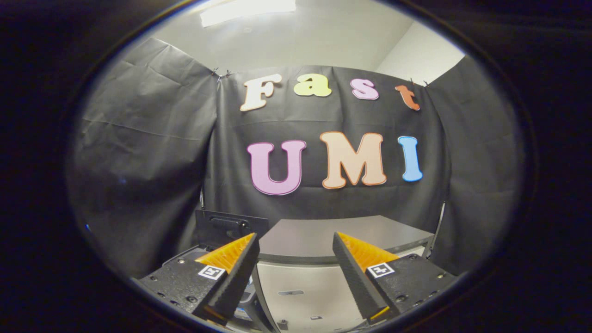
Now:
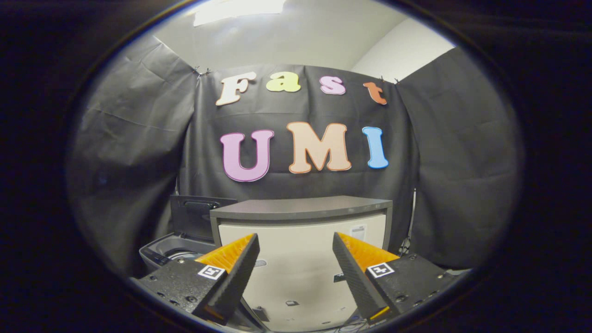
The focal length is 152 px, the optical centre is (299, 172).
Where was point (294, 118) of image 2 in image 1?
[327, 126]
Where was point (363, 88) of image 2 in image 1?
[396, 92]
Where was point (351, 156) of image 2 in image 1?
[386, 169]
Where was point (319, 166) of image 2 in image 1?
[354, 181]
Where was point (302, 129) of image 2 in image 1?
[336, 139]
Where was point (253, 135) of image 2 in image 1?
[283, 145]
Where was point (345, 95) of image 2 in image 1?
[379, 101]
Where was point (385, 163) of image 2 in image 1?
[420, 175]
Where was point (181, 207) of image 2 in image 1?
[207, 222]
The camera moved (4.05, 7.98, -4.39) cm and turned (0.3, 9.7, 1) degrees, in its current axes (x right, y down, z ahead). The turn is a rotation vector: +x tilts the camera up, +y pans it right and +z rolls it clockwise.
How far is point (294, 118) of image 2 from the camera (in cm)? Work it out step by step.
Match in image 1: (327, 126)
Lens distortion: too large to triangulate
Estimated depth: about 78.1 cm
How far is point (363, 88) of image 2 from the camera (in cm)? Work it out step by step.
Match in image 1: (396, 92)
Lens distortion: too large to triangulate
Estimated depth: about 89.9 cm
